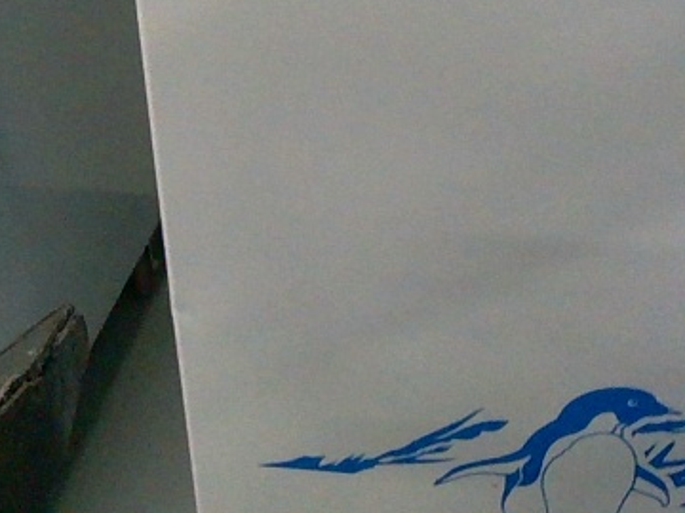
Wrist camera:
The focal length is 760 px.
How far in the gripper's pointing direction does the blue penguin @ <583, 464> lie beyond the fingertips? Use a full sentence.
For the fingertips to be even with the blue penguin @ <583, 464>, the arm must advance 14.7 cm.
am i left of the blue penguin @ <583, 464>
Yes.
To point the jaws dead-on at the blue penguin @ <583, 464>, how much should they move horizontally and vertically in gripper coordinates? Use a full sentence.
Aligning the claw with the blue penguin @ <583, 464> in the gripper's frame takes 10.7 cm to the right and 20.5 cm down.
